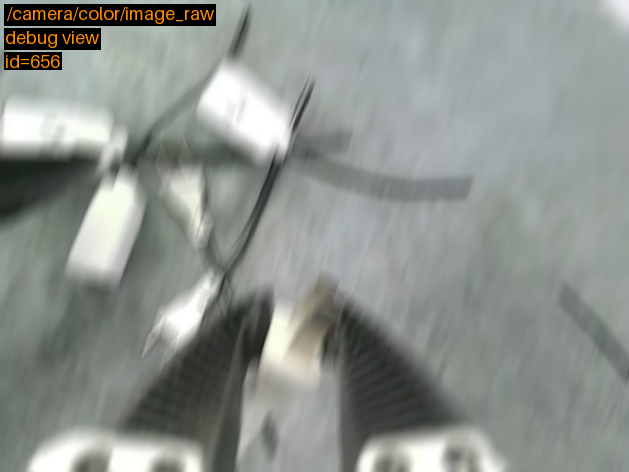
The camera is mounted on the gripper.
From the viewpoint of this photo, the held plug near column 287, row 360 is 0.108 meters away.
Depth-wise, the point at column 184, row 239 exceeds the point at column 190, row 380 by 0.170 meters.
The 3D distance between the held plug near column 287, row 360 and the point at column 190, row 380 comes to 0.026 meters.
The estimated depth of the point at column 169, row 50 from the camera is 0.272 meters.
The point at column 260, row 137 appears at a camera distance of 0.252 meters.
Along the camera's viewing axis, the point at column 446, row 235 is 0.289 meters out.
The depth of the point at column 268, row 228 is 0.268 meters.
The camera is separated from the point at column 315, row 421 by 0.257 meters.
